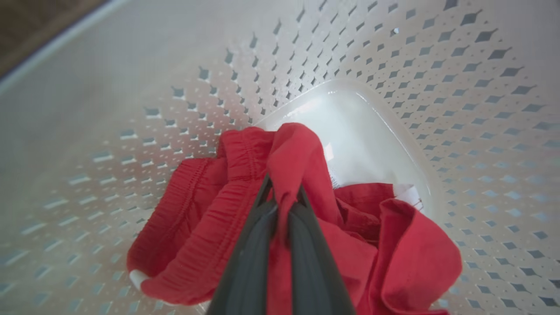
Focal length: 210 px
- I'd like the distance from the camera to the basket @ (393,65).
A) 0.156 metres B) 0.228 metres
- A
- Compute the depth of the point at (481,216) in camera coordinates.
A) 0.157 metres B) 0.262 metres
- A
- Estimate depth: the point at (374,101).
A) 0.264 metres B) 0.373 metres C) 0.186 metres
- C
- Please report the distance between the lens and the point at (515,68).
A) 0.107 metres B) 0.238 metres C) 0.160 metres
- A
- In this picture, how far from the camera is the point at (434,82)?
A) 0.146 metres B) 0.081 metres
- A
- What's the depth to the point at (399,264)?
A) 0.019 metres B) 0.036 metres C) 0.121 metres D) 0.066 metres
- C
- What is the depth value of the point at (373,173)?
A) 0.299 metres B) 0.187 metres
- B
